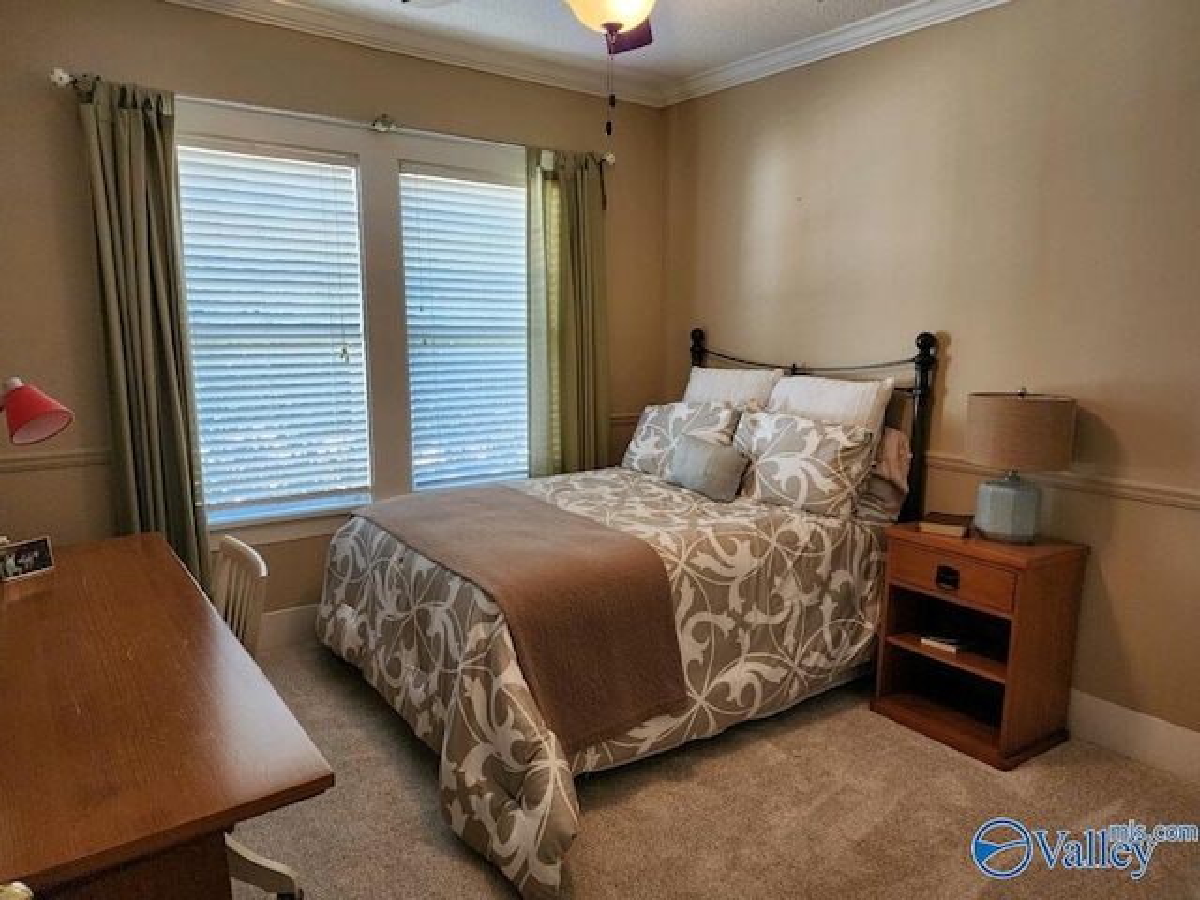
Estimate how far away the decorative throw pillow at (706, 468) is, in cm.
303.7
